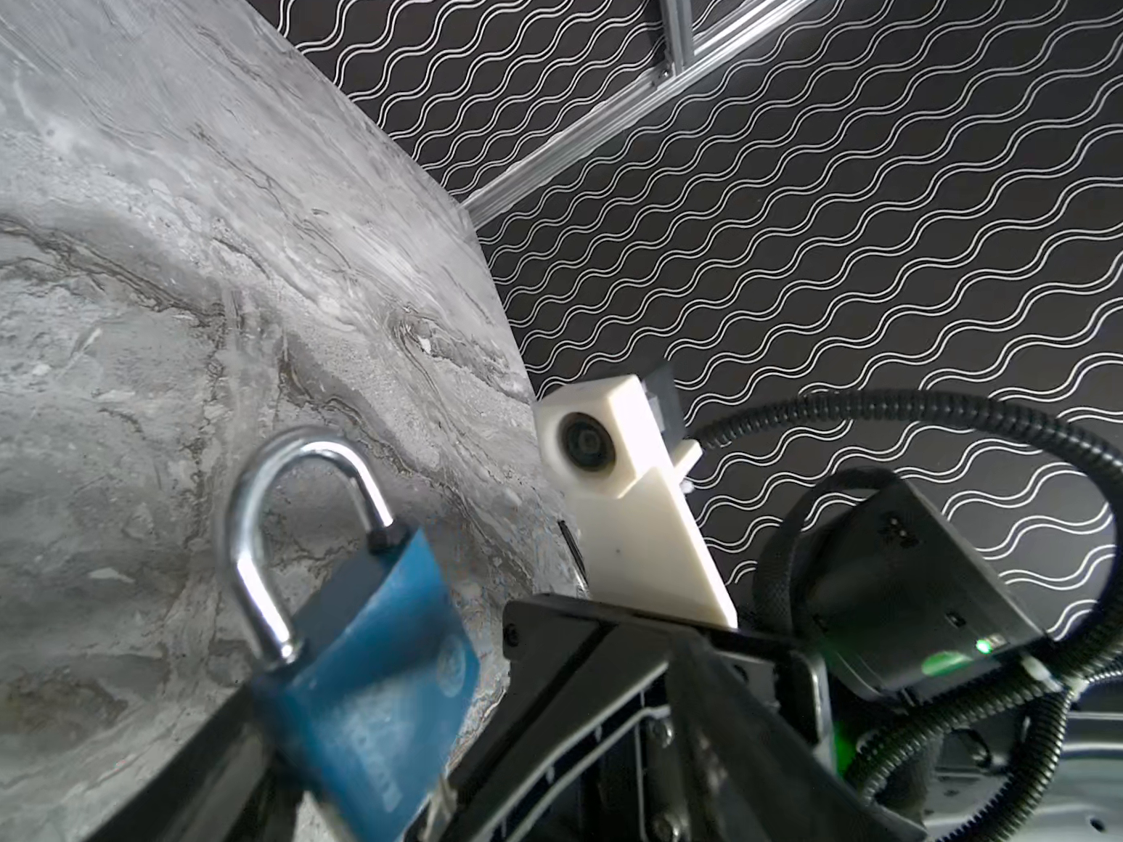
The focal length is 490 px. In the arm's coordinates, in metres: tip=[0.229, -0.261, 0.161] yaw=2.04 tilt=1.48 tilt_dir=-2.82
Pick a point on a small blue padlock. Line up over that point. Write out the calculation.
Small blue padlock: pixel (365, 677)
Spot straight below the gripper: (48, 817)
Offset right in the picture ≈ -0.026 m, after correcting for the viewing angle (in raw pixels, the point is right of the landing spot)
Offset up in the picture ≈ -0.011 m, after correcting for the viewing angle (in raw pixels, the point is above the landing spot)
Picture right, in the arm's axes = (cos(yaw), sin(yaw)) = (cos(2.04), sin(2.04)) = (-0.452, 0.892)
Picture up, in the arm's axes = (-sin(yaw), cos(yaw)) = (-0.892, -0.452)
Move = offset right × picture right + offset up × picture up = -0.026 × (-0.452, 0.892) + (-0.011) × (-0.892, -0.452) = (0.022, -0.018) m
Goal = tip + move = (0.229, -0.261) + (0.022, -0.018) = (0.251, -0.279) m
Length of the move = √(0.022² + (-0.018)²) = 0.028 m
Already lined up (within 0.02 m)? 0.028 ≥ 0.02, so no
